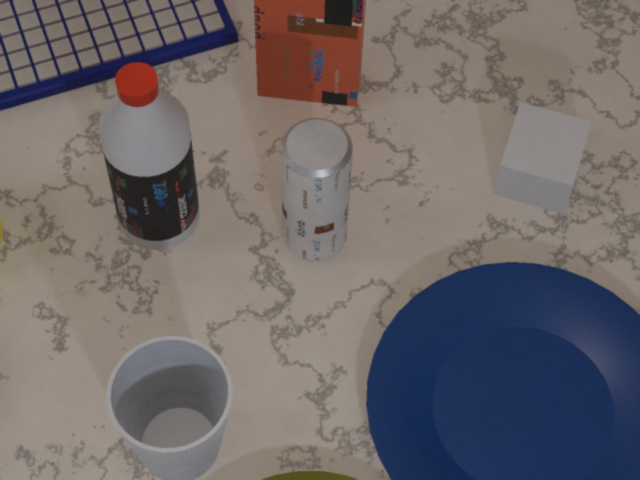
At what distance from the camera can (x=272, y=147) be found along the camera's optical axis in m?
1.164

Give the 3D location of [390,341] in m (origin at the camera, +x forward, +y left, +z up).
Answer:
(1.058, -0.055, -0.079)

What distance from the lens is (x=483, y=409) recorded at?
104.4 centimetres

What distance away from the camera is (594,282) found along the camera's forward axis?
1.086m

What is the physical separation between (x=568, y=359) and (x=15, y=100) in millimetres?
514

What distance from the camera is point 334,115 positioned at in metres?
1.181

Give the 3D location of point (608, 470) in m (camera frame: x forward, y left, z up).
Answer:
(1.018, -0.215, -0.172)

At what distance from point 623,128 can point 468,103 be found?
0.135 m

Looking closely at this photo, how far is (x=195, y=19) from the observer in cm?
120.9

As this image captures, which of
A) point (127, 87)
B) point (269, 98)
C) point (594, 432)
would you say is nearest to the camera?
point (127, 87)

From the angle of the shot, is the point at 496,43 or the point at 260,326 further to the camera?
the point at 496,43

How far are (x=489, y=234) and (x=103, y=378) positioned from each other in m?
0.334

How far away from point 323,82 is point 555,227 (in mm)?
230

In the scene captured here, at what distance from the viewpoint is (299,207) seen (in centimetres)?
103.8

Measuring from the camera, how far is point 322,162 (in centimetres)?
99.7

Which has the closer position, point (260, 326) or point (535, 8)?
point (260, 326)

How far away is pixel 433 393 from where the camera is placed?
3.443 feet
